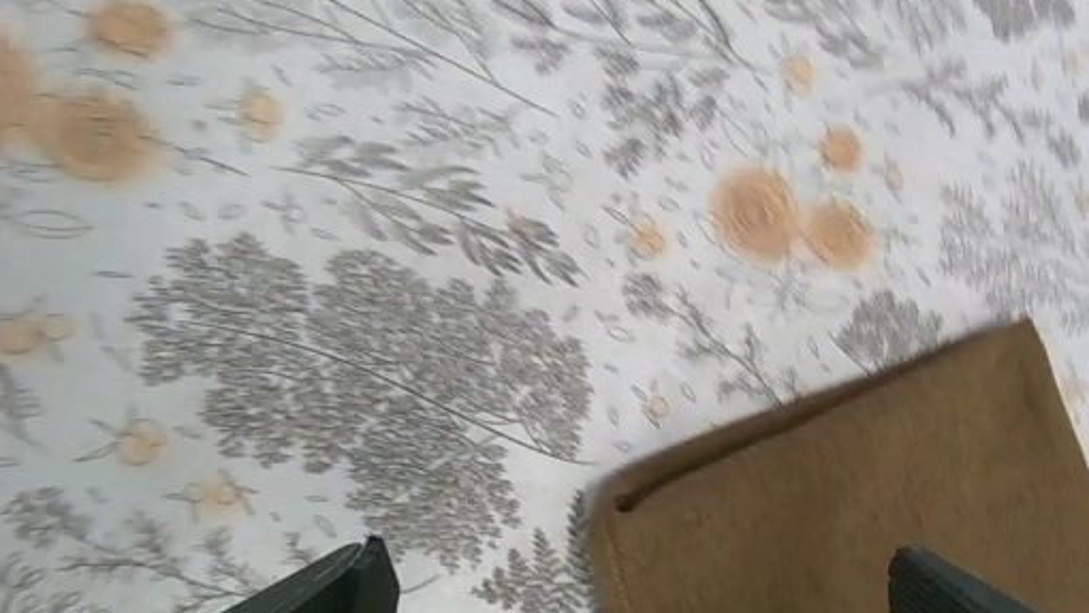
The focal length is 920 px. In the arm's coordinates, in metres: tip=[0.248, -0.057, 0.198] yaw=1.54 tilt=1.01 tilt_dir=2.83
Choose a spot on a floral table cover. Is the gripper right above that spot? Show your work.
Floral table cover: at (321, 221)
Spot straight below the gripper: (424, 532)
Offset right in the image ≈ -0.038 m
Offset up in the image ≈ 0.106 m
Image right, in the arm's axes = (cos(yaw), sin(yaw)) = (cos(1.54), sin(1.54)) = (0.031, 1.000)
Image up, in the arm's axes = (-sin(yaw), cos(yaw)) = (-1.000, 0.031)
Move = offset right × image right + offset up × image up = -0.038 × (0.031, 1.000) + 0.106 × (-1.000, 0.031) = (-0.107, -0.035) m
New position = tip + move = (0.248, -0.057) + (-0.107, -0.035) = (0.141, -0.092) m
Length of the move = √((-0.107)² + (-0.035)²) = 0.113 m
Lined up (within 0.02 m)? 0.113 ≥ 0.02, so no
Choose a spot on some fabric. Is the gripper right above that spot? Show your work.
Fabric: at (748, 530)
Spot straight below the gripper: (424, 532)
Offset right in the image ≈ 0.119 m
Offset up in the image ≈ 0.001 m
Image right, in the arm's axes = (cos(yaw), sin(yaw)) = (cos(1.54), sin(1.54)) = (0.031, 1.000)
Image up, in the arm's axes = (-sin(yaw), cos(yaw)) = (-1.000, 0.031)
Move = offset right × image right + offset up × image up = 0.119 × (0.031, 1.000) + 0.001 × (-1.000, 0.031) = (0.003, 0.119) m
New position = tip + move = (0.248, -0.057) + (0.003, 0.119) = (0.251, 0.062) m
Length of the move = √(0.003² + 0.119²) = 0.119 m
Lined up (within 0.02 m)? 0.119 ≥ 0.02, so no
